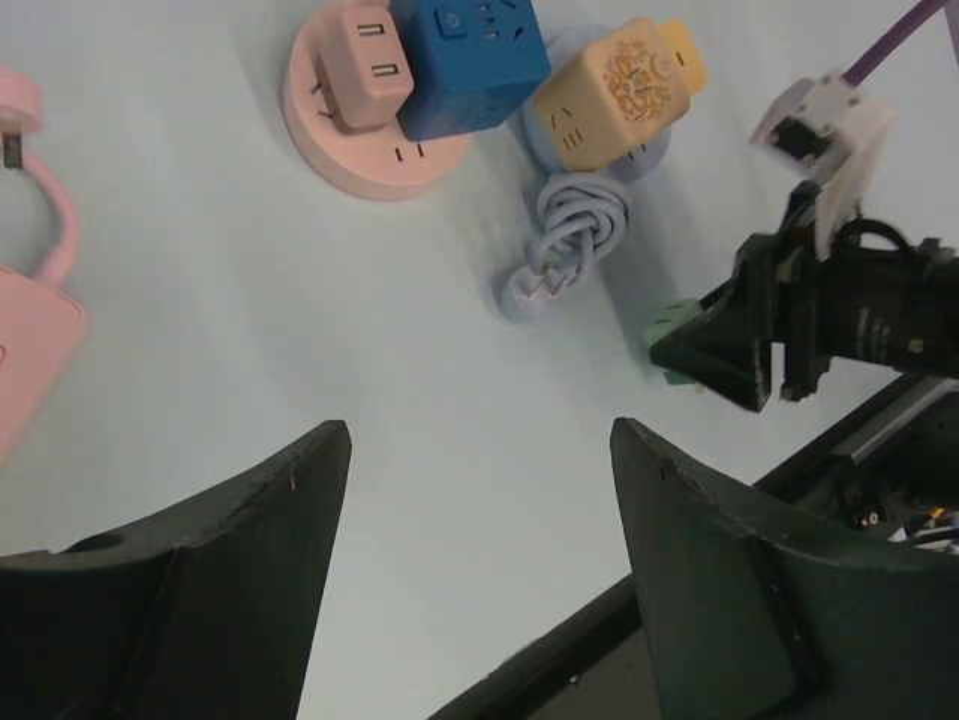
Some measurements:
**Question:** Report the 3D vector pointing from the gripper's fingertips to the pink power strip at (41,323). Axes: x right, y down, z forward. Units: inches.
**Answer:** [-7.1, -1.4, 3.5]

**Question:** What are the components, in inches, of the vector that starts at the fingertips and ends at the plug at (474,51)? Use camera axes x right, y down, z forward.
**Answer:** [-0.1, -6.2, 4.4]

